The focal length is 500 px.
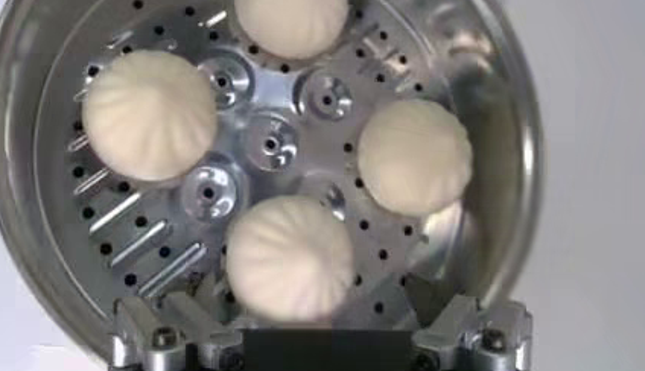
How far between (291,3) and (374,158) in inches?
4.38

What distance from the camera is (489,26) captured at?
0.306 m

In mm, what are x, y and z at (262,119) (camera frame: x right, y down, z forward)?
(-40, -44, 327)

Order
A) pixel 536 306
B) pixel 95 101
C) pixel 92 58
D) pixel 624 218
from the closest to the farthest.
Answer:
pixel 95 101 → pixel 92 58 → pixel 536 306 → pixel 624 218

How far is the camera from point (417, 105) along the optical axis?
327 millimetres

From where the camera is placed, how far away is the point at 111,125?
0.262 m

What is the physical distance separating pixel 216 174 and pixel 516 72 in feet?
0.635

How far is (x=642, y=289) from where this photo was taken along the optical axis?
569 millimetres

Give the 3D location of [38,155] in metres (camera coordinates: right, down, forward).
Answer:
(-0.160, -0.017, 0.269)

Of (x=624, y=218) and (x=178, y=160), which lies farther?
(x=624, y=218)

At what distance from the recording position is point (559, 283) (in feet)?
1.774

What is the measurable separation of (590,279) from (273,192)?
0.404 m

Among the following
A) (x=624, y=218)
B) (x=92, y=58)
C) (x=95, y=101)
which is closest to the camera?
(x=95, y=101)

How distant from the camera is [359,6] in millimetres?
362

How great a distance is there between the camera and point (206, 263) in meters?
0.300

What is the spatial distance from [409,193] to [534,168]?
7.4 cm

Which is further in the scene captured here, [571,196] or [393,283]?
[571,196]

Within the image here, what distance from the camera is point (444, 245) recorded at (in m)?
0.352

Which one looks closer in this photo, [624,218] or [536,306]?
[536,306]

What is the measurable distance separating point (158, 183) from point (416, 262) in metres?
0.177

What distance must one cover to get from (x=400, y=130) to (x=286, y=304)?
12.9 cm

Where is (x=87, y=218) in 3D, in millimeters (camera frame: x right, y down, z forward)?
(-137, 19, 281)

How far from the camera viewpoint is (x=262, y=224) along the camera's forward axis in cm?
28.1
